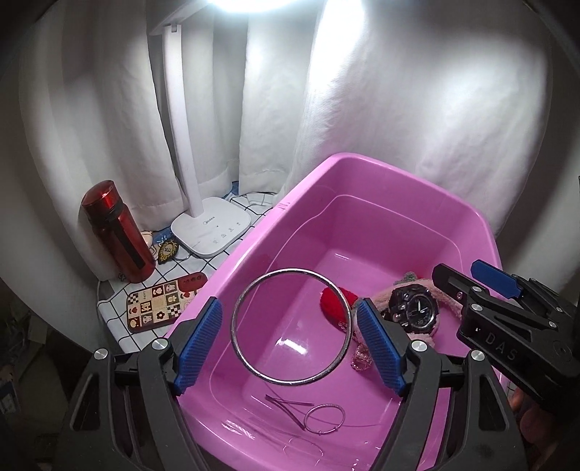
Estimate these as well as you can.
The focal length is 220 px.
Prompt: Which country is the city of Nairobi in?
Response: Kenya

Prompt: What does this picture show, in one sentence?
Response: Black gripper arms with blue pads reach over a pink tub holding a few items, with a lamp and a bottle on the surface beside it.

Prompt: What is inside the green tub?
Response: The tub is pink, not green; it holds a few small items.

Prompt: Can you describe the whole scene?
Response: A large pink tub sits on a tiled-pattern surface in front of pale curtains, with a few objects gathered inside it. To its left are a white lamp, a dark red bottle and a brown patterned item. Black gripper parts with blue pads extend into the view from the lower edge and the right.

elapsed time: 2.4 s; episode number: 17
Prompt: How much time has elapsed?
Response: 2.4 s

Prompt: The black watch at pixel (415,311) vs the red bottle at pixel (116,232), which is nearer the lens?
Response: the black watch

